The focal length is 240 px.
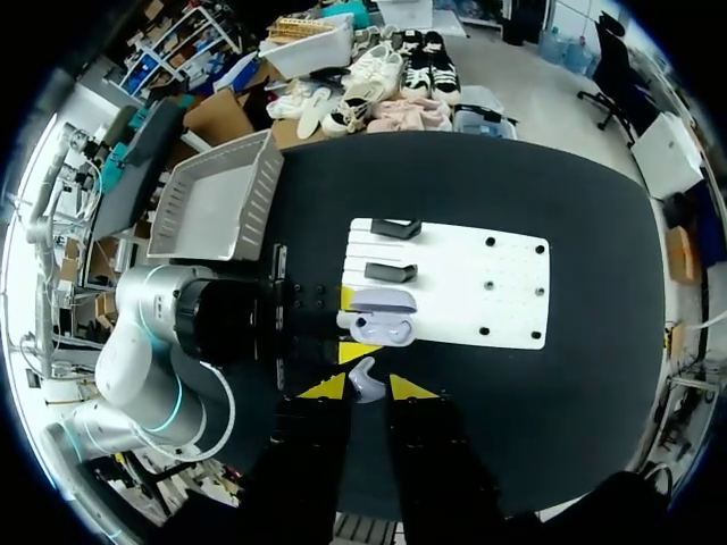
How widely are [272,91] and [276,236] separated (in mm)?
1735

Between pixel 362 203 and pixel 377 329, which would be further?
pixel 362 203

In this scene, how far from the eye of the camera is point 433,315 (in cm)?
30.5

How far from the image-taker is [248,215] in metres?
0.335

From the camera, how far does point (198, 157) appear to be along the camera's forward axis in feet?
1.270

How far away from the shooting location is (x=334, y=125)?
625 millimetres

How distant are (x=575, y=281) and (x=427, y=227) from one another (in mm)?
252

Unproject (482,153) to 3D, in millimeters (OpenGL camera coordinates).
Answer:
(189, 219, -324)

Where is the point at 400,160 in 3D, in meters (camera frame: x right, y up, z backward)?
(0.052, 0.204, -0.354)

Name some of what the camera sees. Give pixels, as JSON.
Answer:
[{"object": "earbud", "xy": [361, 378]}]

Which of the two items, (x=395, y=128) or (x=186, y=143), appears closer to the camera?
(x=395, y=128)

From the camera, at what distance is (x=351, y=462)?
0.306 metres

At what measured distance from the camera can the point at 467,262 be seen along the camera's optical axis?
303mm

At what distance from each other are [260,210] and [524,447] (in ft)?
1.928

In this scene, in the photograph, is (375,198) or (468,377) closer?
(468,377)

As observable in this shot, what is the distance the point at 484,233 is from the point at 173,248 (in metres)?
0.680

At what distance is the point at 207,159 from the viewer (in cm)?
39.8

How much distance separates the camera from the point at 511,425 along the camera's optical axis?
0.264 m
